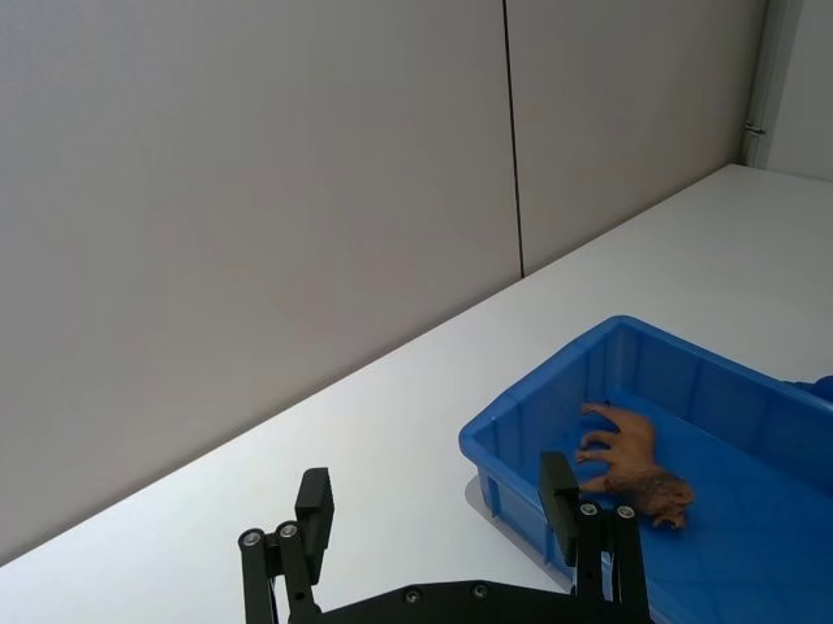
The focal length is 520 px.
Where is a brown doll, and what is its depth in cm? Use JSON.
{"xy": [660, 494], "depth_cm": 30.7}
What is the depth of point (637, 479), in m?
0.316
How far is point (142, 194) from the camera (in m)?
0.342
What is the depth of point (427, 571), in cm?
32.6
